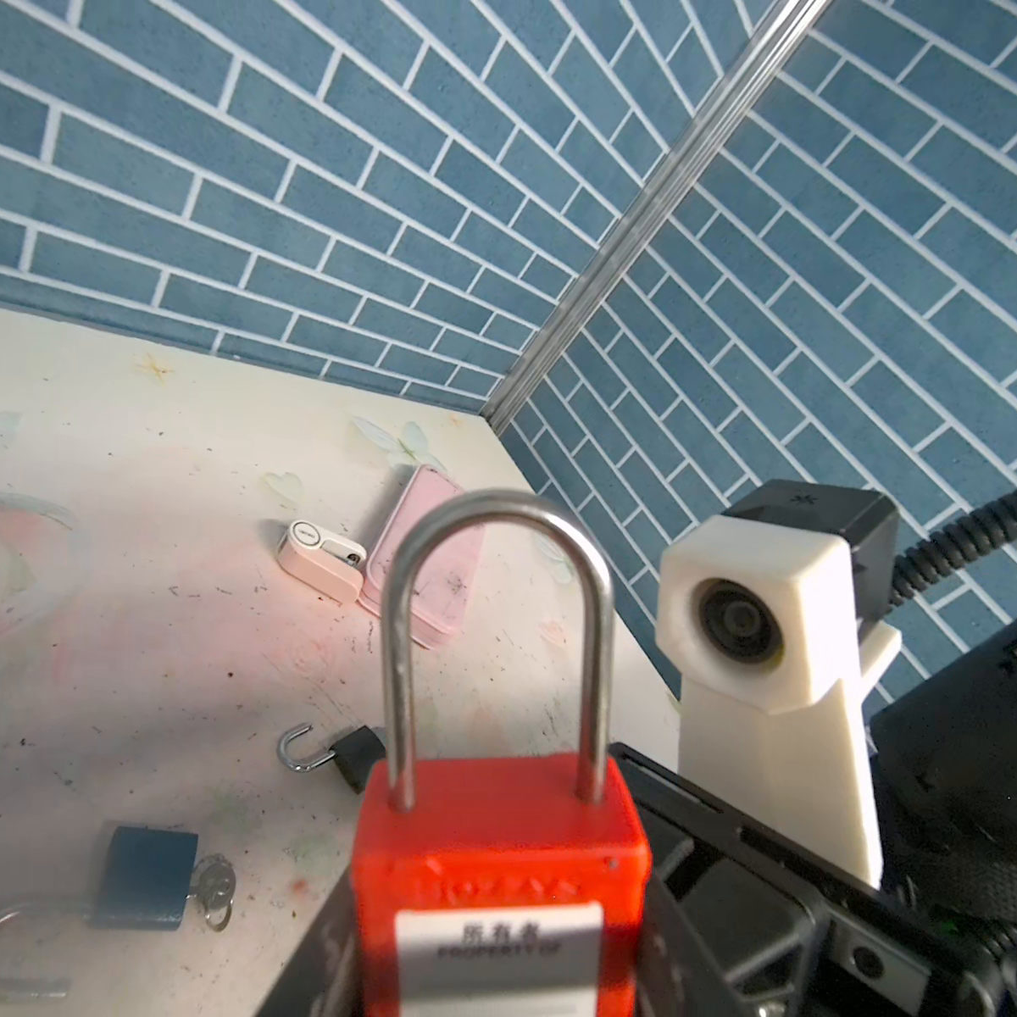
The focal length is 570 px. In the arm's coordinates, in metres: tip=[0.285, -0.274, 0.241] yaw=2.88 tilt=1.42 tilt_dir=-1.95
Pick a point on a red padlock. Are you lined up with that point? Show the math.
Red padlock: at (500, 866)
Spot straight below the gripper: (487, 887)
Gap right in the picture: about -0.013 m (measured in the arm's xy plane; from this camera angle, the point appears right of the landing spot)
Gap up in the picture: about -0.009 m (measured in the arm's xy plane; from this camera angle, the point appears above the landing spot)
Picture right, in the arm's axes = (cos(yaw), sin(yaw)) = (cos(2.88), sin(2.88)) = (-0.966, 0.259)
Picture up, in the arm's axes = (-sin(yaw), cos(yaw)) = (-0.259, -0.966)
Move = gap right * picture right + gap up * picture up = -0.013 * (-0.966, 0.259) + (-0.009) * (-0.259, -0.966) = (0.015, 0.005) m
Target = tip + move = (0.285, -0.274) + (0.015, 0.005) = (0.300, -0.269) m
Length of the move = sqrt(0.015^2 + 0.005^2) = 0.016 m
Lined up (within 0.02 m)? 0.016 < 0.02, so yes
